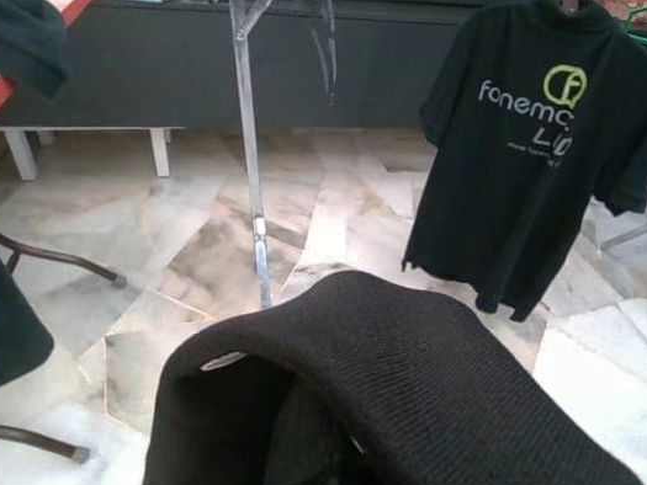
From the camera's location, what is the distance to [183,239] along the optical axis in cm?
146.7

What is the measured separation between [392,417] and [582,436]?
0.029 metres

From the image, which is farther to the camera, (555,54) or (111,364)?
(111,364)

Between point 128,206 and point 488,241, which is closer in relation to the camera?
point 488,241

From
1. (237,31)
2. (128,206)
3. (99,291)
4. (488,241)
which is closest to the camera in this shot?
(237,31)

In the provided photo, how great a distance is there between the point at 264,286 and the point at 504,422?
0.974 m

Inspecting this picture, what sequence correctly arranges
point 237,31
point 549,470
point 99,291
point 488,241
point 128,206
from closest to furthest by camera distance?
1. point 549,470
2. point 237,31
3. point 488,241
4. point 99,291
5. point 128,206

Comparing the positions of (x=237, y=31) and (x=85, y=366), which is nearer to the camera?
(x=237, y=31)

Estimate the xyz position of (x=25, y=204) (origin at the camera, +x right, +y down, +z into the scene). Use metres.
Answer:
(-0.882, -0.110, 1.523)

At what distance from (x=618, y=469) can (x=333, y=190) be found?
1697 millimetres

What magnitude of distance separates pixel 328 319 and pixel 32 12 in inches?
19.57

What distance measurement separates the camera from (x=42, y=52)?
0.442 meters

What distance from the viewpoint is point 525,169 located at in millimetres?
928

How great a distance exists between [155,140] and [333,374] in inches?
66.52

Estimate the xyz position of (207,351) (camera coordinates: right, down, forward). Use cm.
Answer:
(-1.8, 1.7, 7.9)

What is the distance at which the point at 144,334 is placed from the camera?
117.6 cm

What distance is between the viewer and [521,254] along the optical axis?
39.96 inches

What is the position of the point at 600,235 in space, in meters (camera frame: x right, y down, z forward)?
(0.923, -0.022, 1.638)

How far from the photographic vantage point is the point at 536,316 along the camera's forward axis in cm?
130.4

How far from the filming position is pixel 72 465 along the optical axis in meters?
0.923

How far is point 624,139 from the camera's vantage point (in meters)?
0.797

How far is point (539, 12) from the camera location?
81.8 cm

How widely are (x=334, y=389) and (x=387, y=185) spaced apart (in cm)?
176.5
